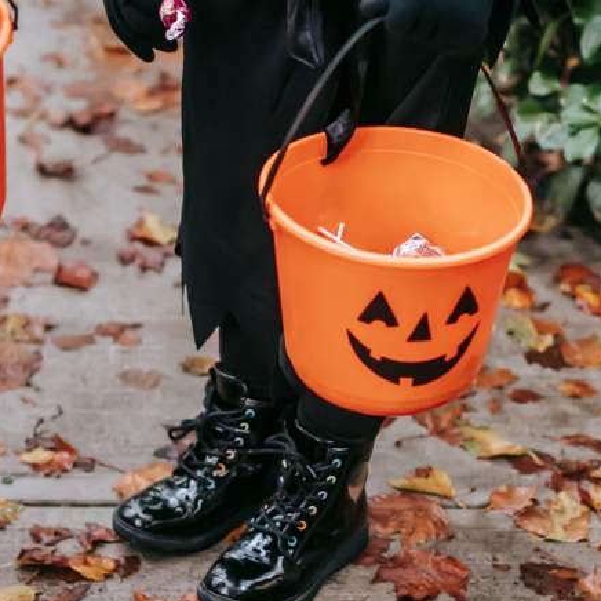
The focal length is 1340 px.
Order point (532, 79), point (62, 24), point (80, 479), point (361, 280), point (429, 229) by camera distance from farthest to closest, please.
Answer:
point (62, 24)
point (532, 79)
point (80, 479)
point (429, 229)
point (361, 280)

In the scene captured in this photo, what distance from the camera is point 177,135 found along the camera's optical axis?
427 centimetres

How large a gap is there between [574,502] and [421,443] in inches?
15.1

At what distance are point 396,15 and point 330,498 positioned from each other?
1018 mm

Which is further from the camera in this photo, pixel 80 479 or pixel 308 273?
pixel 80 479

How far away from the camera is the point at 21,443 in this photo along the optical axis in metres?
2.99

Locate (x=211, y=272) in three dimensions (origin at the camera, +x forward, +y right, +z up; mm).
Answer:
(2530, -167, 53)

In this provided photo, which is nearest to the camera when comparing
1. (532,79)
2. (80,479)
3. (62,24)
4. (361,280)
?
(361,280)

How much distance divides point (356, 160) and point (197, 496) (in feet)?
2.68

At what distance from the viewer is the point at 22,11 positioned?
4.91 meters

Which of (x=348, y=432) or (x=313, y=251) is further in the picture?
(x=348, y=432)

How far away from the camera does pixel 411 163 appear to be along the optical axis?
225 centimetres

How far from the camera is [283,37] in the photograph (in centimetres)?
226

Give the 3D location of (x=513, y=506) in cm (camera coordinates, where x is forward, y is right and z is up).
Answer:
(282, 45, -44)

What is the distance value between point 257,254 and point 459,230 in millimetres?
395

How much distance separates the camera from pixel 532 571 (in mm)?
2647

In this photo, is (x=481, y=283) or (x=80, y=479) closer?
(x=481, y=283)

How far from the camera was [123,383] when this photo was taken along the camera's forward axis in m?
3.21

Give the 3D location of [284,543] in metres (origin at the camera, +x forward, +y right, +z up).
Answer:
(2.55, -0.03, -0.46)

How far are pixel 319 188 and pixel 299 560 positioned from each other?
29.5 inches

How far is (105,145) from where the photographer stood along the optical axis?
4216 millimetres

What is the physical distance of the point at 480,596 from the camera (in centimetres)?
260

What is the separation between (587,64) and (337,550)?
5.42ft
